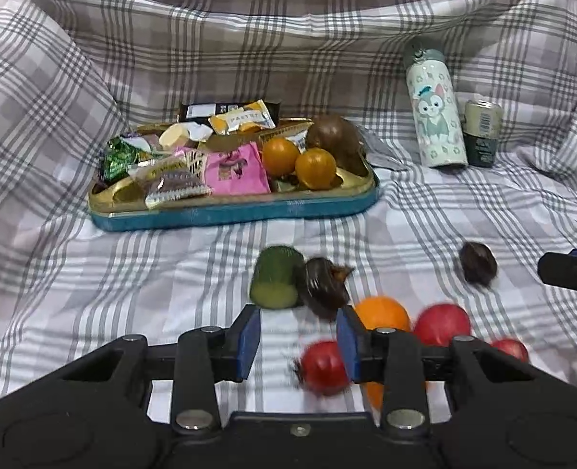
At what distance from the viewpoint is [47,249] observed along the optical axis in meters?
0.294

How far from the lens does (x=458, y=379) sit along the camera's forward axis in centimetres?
8.0

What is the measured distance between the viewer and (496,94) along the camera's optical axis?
443 millimetres

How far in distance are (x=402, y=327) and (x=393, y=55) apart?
15.72 inches

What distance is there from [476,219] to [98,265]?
0.382m

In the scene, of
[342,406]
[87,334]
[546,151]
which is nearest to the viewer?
[342,406]

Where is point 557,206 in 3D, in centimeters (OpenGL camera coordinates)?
(34.1, 3.5, -36.1)

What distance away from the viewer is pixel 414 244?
318mm

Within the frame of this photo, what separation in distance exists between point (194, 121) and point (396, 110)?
294 mm

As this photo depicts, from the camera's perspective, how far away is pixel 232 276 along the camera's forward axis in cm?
27.7

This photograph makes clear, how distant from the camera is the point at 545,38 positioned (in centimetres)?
36.1

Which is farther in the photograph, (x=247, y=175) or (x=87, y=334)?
(x=247, y=175)

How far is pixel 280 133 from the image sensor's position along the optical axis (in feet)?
1.411

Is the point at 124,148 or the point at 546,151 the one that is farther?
the point at 546,151

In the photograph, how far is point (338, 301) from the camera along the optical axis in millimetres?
234

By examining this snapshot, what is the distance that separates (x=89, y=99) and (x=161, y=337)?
13.40 inches

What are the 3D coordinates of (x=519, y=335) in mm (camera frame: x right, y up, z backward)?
(179, -80, -228)

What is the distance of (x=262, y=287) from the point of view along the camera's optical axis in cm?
24.2

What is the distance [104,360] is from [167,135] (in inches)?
14.32

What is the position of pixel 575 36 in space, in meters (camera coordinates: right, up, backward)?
(0.426, 0.297, -0.342)

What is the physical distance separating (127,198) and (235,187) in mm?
108

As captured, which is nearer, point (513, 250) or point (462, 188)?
point (513, 250)

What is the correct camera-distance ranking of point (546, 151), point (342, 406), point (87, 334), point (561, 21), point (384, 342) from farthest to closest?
point (546, 151) → point (561, 21) → point (87, 334) → point (342, 406) → point (384, 342)
